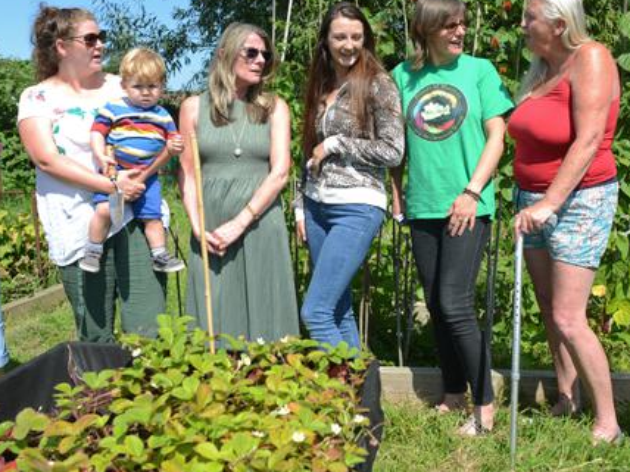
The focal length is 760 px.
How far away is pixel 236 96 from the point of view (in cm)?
297

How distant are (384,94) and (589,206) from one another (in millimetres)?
887

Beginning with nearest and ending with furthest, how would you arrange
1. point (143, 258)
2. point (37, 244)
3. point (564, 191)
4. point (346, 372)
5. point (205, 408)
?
1. point (205, 408)
2. point (346, 372)
3. point (564, 191)
4. point (143, 258)
5. point (37, 244)

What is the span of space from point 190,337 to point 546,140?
4.83 feet

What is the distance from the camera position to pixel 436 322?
313 cm

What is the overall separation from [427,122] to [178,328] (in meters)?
1.39

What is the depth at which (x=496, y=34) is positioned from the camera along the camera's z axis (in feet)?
11.6

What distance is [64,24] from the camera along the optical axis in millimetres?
2955

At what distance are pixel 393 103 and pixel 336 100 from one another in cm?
24

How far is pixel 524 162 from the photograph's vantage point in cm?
283

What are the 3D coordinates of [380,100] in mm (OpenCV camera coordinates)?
(257, -529, 2917)

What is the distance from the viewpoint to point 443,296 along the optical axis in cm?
298

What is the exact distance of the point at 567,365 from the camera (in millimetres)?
3244

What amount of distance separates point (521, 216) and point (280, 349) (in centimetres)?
112

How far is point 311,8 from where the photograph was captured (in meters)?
4.04

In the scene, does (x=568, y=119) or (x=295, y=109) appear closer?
(x=568, y=119)

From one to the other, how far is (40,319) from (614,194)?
4106 millimetres

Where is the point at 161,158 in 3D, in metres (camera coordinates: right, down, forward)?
(-0.61, -0.31, 3.04)

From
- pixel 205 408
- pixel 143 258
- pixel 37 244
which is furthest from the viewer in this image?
pixel 37 244

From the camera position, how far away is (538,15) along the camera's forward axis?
2.60 metres

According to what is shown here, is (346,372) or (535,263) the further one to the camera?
(535,263)

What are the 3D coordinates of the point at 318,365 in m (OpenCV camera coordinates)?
(0.01, 0.33, 1.98)

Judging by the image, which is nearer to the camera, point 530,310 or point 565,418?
point 565,418
